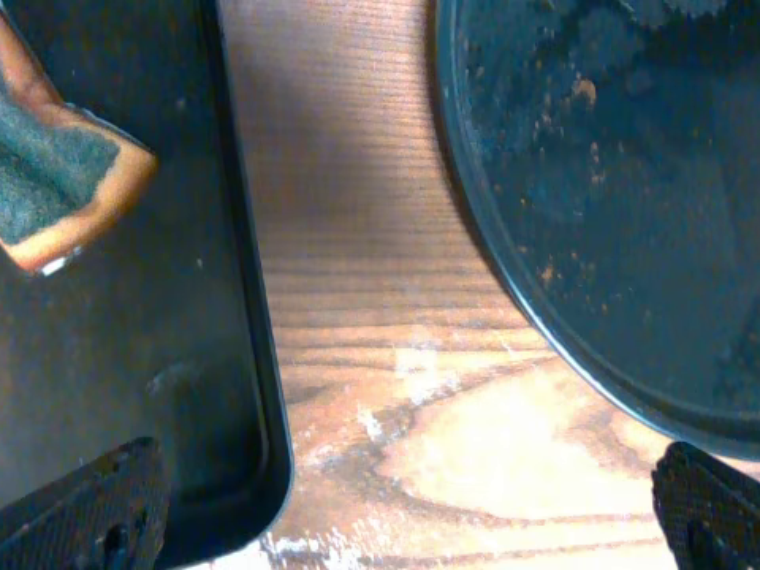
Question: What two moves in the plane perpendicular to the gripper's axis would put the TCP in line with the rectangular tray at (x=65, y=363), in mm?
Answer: 122 millimeters left, 32 millimeters down

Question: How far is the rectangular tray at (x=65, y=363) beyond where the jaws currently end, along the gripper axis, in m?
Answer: about 0.079 meters

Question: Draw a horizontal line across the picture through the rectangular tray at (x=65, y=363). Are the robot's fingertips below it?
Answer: yes

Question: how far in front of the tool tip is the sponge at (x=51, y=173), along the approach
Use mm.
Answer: about 88 millimeters

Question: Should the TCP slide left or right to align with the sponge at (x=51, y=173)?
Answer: left

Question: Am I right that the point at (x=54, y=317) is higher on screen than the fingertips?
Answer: yes

